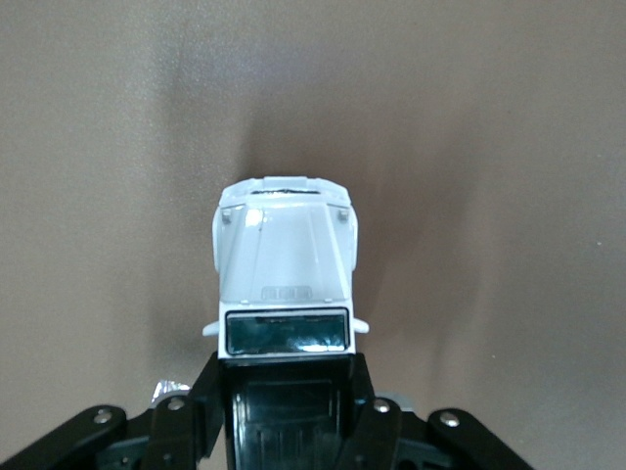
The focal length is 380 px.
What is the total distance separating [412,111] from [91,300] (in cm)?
15.3

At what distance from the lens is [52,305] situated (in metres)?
0.157

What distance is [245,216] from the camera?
0.128 metres

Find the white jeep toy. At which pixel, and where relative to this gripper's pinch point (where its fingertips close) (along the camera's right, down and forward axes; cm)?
(285, 275), offset (0.0, -4.6, -3.4)

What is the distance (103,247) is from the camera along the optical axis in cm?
15.2

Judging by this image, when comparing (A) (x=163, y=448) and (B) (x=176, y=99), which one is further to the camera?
(B) (x=176, y=99)

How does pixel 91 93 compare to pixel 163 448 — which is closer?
pixel 163 448

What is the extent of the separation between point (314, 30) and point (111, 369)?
0.544 ft

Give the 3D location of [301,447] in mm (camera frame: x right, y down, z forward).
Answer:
(-5, 73, 130)

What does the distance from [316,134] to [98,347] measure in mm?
131

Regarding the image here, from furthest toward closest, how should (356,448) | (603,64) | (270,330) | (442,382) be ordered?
(442,382)
(603,64)
(270,330)
(356,448)

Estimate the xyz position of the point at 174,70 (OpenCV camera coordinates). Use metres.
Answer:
(-0.051, -0.060, 0.136)

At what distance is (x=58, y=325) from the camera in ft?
0.526

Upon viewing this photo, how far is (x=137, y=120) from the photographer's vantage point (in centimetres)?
14.0

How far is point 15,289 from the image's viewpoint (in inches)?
6.05

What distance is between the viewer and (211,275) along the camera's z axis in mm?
160

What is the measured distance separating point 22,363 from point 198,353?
7.5 cm

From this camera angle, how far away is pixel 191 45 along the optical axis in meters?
0.134
